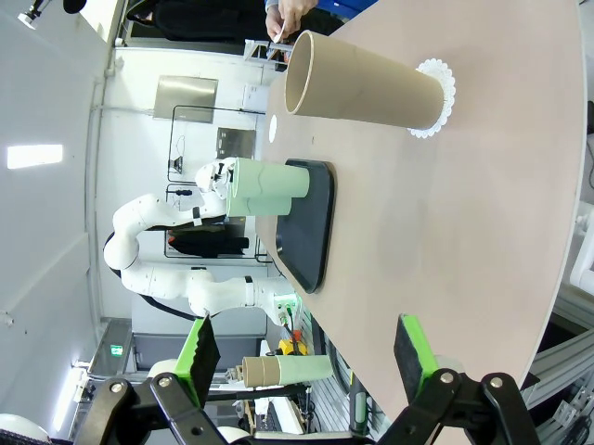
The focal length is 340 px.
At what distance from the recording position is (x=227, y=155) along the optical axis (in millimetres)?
4325

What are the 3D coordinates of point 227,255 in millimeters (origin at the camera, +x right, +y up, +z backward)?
(-1024, -333, -4586)

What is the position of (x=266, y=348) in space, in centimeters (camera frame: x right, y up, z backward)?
(-15.8, -53.0, -146.0)

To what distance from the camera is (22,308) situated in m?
2.083

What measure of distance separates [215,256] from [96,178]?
1.948 metres

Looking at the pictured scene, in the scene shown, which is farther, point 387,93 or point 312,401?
point 312,401

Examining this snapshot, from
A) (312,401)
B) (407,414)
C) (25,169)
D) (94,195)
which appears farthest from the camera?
(94,195)

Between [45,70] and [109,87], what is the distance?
5.487 feet

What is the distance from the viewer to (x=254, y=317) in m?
4.857

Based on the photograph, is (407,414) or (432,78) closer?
(407,414)

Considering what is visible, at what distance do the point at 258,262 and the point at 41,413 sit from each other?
3.433 m

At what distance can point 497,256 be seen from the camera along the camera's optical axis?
0.258 meters

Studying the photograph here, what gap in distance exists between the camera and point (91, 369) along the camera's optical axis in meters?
3.293

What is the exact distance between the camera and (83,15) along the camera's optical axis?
2.464m

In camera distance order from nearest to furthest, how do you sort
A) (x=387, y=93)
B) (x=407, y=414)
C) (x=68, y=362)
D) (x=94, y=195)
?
(x=407, y=414)
(x=387, y=93)
(x=68, y=362)
(x=94, y=195)

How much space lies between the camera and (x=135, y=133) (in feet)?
12.723

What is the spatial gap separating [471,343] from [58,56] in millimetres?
3524

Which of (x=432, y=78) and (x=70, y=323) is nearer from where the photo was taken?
(x=432, y=78)

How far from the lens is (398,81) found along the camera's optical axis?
301 millimetres

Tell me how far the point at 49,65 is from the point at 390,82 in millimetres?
3227

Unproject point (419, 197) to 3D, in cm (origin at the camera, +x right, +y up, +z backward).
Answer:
(13.6, 4.0, -37.3)

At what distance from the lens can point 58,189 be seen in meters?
2.794

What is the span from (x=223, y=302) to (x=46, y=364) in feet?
9.117
